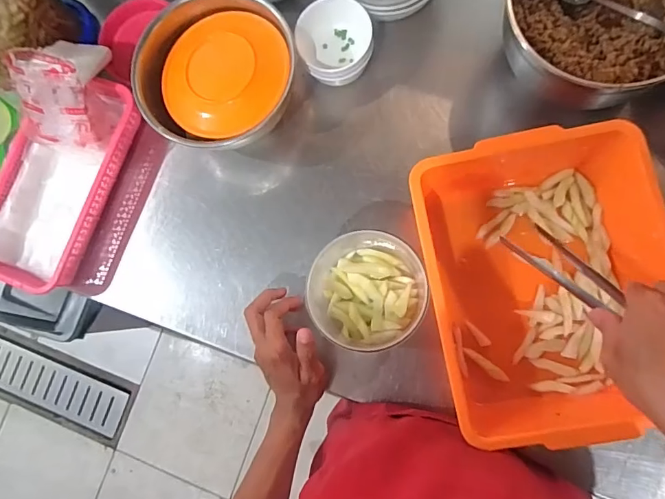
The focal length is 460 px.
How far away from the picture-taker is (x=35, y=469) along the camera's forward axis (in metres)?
1.409

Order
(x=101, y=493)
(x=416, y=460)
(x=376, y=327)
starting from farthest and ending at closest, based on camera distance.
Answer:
(x=101, y=493) > (x=376, y=327) > (x=416, y=460)

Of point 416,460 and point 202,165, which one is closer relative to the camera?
point 416,460

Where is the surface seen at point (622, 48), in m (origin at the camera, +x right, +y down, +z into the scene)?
(0.312, -0.216, 0.493)

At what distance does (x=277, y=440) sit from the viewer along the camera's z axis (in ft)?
1.612

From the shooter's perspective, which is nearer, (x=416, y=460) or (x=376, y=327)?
(x=416, y=460)

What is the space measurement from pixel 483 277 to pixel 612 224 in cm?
15.2

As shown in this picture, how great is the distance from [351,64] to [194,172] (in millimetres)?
250

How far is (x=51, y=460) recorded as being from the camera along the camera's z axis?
55.34 inches

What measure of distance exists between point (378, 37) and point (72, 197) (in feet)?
1.542

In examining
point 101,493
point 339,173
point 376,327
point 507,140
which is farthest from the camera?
point 101,493

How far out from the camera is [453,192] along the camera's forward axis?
0.559 meters

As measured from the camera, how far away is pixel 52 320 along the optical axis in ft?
3.519

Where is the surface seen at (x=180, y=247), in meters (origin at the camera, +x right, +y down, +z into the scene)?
(-0.202, -0.002, 0.612)

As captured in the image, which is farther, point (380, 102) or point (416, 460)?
point (380, 102)

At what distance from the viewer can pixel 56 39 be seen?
2.003 feet

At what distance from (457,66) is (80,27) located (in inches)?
20.66

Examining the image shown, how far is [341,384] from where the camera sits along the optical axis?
56.6 cm

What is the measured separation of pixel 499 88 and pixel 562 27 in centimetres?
15.2

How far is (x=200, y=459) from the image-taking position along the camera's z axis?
136.0 centimetres

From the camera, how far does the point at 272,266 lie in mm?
591

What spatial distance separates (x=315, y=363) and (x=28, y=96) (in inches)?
17.34

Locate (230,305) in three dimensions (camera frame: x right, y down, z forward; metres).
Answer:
(-0.131, 0.072, 0.588)
